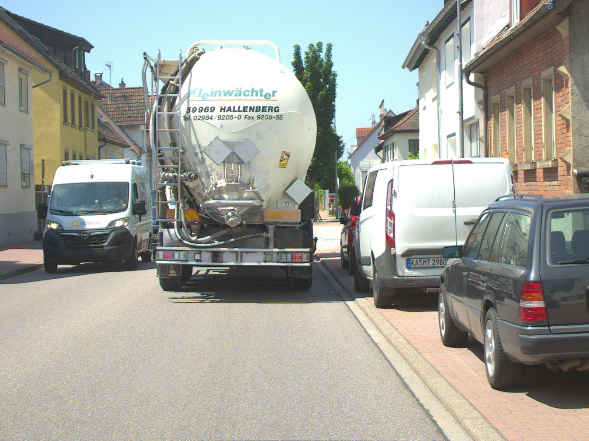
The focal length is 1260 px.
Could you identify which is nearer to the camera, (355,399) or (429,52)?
(355,399)

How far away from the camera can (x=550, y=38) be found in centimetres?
2401

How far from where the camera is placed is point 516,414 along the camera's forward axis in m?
8.65

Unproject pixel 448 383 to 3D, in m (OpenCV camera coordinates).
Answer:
(1.25, 1.32, 10.24)

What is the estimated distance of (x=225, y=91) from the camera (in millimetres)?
18045

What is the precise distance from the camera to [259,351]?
12.6m

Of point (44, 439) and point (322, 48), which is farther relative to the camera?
point (322, 48)

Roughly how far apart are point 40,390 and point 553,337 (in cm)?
403

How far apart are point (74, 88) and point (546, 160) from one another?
3322 cm

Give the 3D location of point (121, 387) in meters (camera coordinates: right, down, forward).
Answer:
(-1.41, 1.36, 10.26)

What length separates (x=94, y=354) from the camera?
1223 cm

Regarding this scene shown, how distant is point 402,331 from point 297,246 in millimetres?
4261

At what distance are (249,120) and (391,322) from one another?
13.9 feet

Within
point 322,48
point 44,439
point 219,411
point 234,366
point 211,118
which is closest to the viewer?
point 44,439

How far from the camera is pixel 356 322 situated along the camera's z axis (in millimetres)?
15570

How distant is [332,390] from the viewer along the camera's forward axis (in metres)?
10.0

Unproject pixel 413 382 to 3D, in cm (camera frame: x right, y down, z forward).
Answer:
(101, 136, 1063)

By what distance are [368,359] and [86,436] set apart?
4.50 metres

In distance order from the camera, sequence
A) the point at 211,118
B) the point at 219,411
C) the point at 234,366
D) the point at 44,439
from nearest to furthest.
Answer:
the point at 44,439 → the point at 219,411 → the point at 234,366 → the point at 211,118

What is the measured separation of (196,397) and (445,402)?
1.92 metres

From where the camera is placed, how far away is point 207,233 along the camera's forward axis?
18.6 m

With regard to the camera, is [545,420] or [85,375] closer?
[545,420]

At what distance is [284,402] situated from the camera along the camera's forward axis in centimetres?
953
